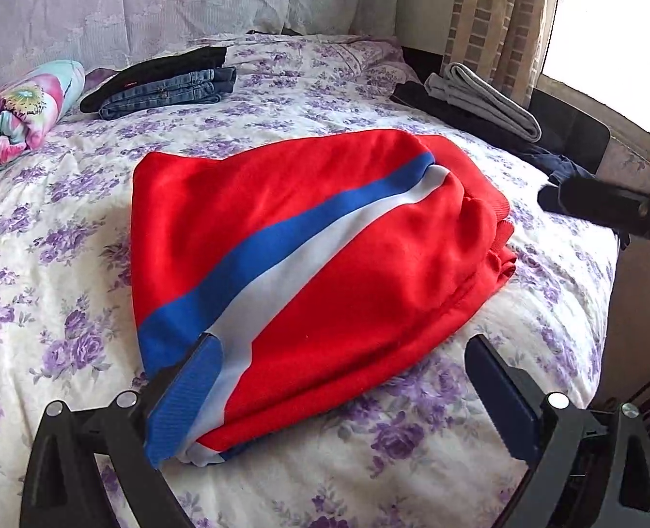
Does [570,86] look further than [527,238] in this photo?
Yes

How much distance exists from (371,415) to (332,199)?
0.367 feet

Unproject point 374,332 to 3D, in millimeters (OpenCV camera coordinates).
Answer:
(19, 26, 111)

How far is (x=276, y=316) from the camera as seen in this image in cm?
11.6

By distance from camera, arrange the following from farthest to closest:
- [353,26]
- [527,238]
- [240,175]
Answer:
[353,26], [527,238], [240,175]

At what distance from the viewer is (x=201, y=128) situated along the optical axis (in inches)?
13.14

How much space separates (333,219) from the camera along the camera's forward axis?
150mm

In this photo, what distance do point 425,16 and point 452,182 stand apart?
1.04m

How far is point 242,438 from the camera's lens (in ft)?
0.29

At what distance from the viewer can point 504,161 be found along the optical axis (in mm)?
407

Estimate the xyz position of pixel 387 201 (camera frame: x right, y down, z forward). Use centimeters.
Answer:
(3.4, -3.4, 15.9)

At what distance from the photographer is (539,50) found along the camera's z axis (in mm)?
515

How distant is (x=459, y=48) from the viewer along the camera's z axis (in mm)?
617

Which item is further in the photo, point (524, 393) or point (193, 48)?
point (193, 48)

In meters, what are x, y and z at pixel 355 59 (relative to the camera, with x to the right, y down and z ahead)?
(0.080, -0.582, 0.704)

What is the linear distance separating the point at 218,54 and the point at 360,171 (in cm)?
47.9

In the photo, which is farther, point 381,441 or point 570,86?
point 570,86

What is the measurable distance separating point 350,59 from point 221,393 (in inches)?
34.49

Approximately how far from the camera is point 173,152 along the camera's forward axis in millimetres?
278

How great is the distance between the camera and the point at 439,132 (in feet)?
1.50

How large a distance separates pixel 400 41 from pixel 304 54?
0.47 metres

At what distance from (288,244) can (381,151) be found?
0.10 m

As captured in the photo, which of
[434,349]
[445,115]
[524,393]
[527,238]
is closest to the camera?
[524,393]
